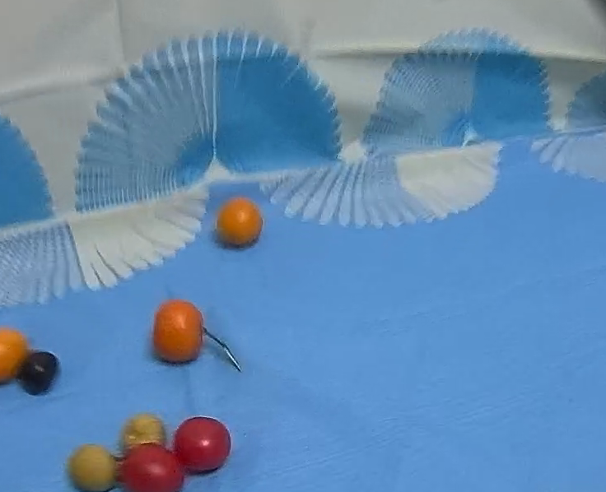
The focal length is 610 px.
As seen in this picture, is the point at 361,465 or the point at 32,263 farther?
the point at 32,263

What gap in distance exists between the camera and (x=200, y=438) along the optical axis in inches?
11.87

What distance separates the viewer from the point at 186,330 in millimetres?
372

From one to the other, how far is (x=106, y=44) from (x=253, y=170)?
0.19 m

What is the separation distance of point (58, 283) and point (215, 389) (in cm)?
18.7

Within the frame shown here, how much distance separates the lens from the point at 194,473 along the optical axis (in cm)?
30.4

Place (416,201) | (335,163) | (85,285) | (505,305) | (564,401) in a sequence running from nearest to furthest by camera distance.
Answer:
(564,401), (505,305), (85,285), (416,201), (335,163)

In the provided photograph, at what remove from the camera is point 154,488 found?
28.5 centimetres

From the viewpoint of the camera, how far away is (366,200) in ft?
1.82

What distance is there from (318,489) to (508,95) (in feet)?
1.82

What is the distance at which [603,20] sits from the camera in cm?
68.9

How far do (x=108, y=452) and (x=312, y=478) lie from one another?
109 millimetres

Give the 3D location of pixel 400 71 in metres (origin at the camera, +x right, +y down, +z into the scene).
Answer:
(0.101, -0.187, 0.629)

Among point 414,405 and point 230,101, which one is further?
point 230,101

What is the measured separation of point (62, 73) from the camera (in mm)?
523

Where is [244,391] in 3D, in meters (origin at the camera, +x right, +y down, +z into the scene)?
(-0.034, 0.085, 0.356)

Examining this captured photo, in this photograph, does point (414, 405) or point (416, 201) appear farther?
point (416, 201)

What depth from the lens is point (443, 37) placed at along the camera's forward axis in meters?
0.64

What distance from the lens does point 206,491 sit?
293mm

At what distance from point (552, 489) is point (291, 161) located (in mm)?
420

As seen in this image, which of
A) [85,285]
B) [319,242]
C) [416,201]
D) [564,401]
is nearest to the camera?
[564,401]

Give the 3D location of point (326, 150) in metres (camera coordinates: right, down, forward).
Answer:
(0.024, -0.099, 0.627)

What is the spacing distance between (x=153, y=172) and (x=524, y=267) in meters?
0.35
